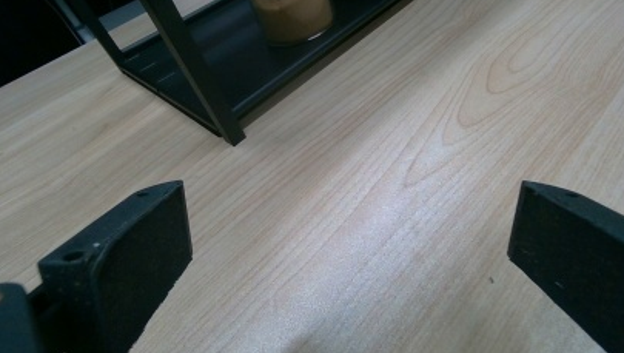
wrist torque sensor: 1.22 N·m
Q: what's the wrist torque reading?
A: 1.22 N·m
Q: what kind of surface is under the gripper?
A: a light wood-grain tabletop
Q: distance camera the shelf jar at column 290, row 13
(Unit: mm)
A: Close to 218 mm.
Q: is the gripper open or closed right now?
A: it's open, with its two jaws well apart.
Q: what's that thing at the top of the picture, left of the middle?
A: it's a black rack or shelf with a brown round container on it.
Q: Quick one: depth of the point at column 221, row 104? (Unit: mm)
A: The point at column 221, row 104 sits about 167 mm away.
